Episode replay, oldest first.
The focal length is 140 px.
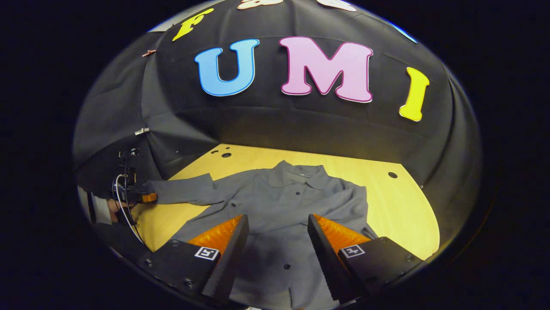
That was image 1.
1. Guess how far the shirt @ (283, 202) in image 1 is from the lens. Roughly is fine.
about 0.39 m
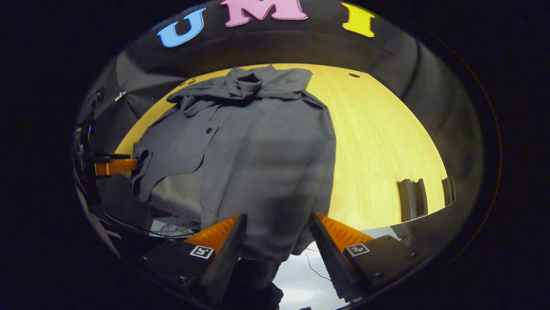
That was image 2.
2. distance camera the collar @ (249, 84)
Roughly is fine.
about 0.25 m
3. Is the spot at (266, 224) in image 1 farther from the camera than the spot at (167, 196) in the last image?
yes
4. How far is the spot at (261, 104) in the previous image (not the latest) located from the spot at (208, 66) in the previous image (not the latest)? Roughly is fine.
about 0.34 m
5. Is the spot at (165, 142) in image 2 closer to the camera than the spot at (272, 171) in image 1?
yes
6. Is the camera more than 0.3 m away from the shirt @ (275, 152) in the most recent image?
no
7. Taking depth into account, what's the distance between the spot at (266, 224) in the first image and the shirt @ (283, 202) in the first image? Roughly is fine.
about 0.10 m
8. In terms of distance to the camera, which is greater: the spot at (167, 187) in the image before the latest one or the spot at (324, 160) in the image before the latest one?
the spot at (324, 160) in the image before the latest one
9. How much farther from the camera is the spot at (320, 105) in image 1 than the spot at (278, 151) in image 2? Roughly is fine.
0.30 m
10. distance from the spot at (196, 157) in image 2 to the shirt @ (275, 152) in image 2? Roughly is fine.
about 0.14 m
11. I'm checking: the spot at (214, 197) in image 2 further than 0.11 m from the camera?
yes
